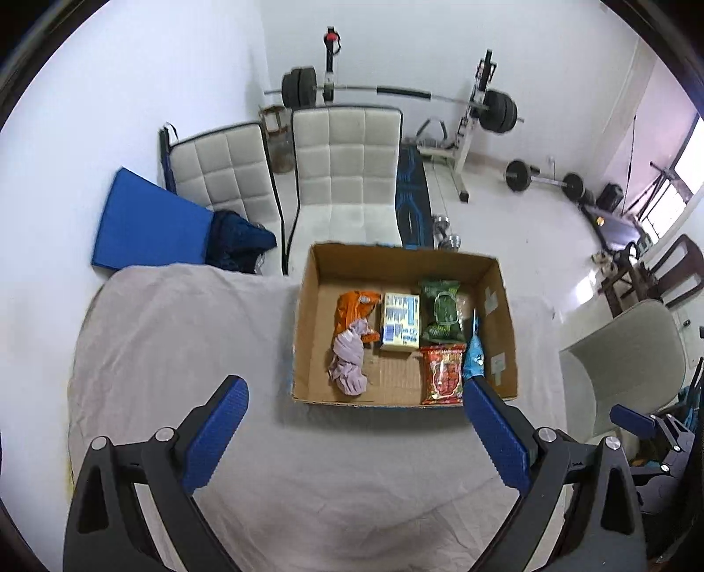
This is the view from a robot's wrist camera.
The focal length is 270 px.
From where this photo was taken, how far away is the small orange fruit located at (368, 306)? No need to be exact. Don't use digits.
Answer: Not in view.
From this vantage point, how far off is point (313, 158)? No need to be exact. Don't use digits.
Answer: One hundred centimetres.
Say which is more distant from the camera: point (509, 165) or the pale yellow pack.
Answer: Point (509, 165).
Give the pixel coordinates of the cloth-covered table.
Answer: (176, 343)
At what distance from the camera does the open cardboard box appear? No need to be exact. Don't use digits.
Answer: Forty-three centimetres.
